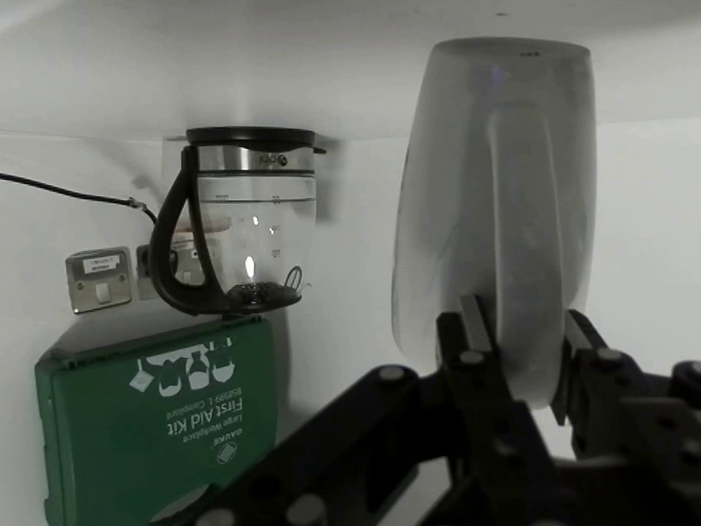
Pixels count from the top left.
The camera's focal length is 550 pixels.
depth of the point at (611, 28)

23.0 cm

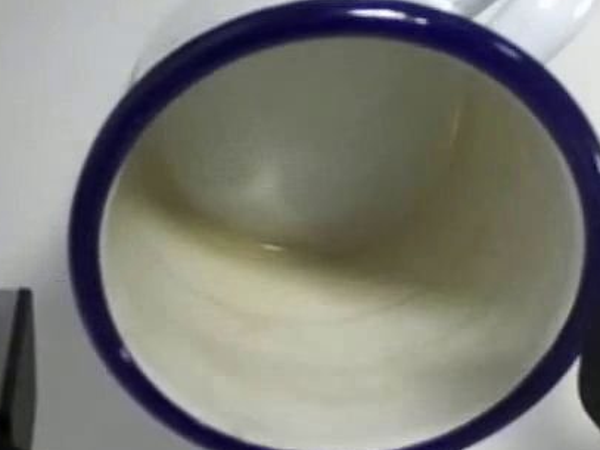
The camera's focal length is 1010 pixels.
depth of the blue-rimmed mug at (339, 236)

25.4 cm

